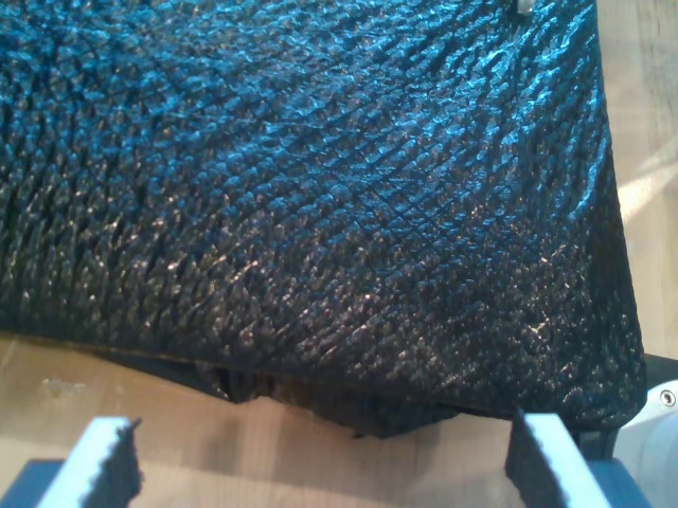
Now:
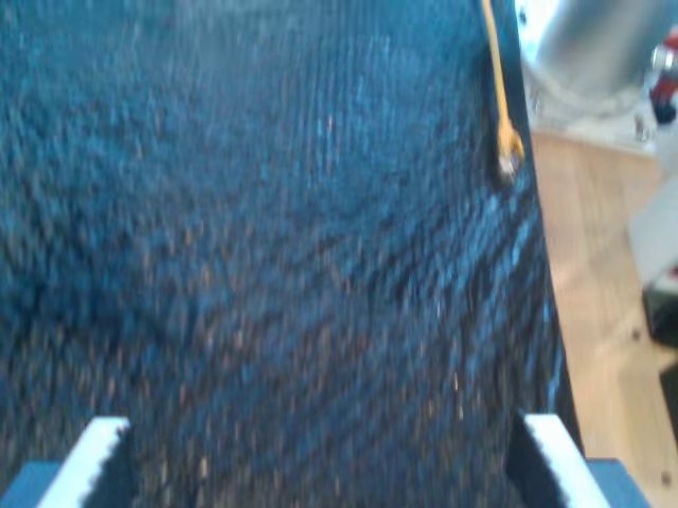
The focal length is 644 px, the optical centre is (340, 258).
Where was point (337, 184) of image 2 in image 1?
out of view
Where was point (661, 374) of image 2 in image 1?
out of view
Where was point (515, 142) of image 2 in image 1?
out of view
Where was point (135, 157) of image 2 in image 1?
out of view
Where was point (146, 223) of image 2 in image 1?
out of view
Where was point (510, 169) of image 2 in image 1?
out of view
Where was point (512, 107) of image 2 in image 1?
out of view
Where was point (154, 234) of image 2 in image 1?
out of view
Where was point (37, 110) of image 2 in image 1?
out of view
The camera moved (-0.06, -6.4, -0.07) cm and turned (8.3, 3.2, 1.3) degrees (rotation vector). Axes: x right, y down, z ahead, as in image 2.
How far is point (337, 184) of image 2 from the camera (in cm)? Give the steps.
In image 1: out of view, so can't triangulate
Depth by eye: about 34.4 cm
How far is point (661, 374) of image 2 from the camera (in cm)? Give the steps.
In image 1: out of view, so can't triangulate
Depth by eye: about 43.6 cm
